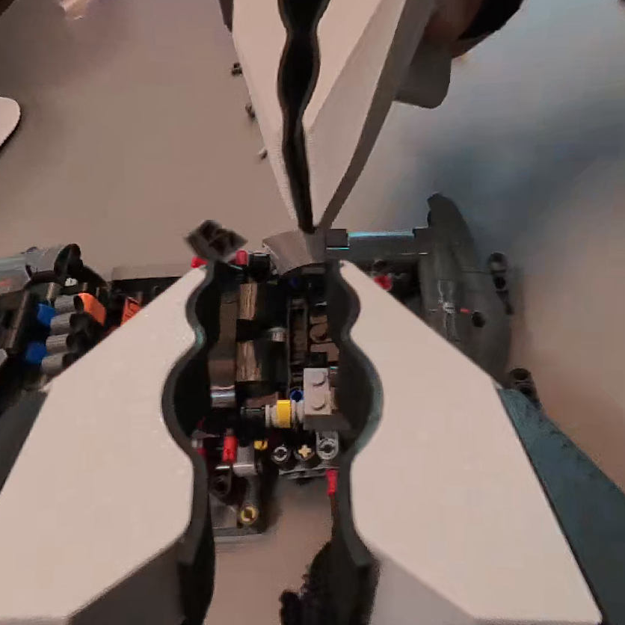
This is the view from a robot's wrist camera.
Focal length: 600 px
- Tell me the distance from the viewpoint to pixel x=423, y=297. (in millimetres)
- 209 mm
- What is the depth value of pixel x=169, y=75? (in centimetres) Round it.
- 38 cm
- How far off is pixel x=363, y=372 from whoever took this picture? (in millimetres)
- 99 mm
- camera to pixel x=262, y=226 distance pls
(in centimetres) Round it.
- 29 cm
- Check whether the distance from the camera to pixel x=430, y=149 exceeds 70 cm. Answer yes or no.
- no
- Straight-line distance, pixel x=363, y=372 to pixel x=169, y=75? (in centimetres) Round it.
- 34 cm
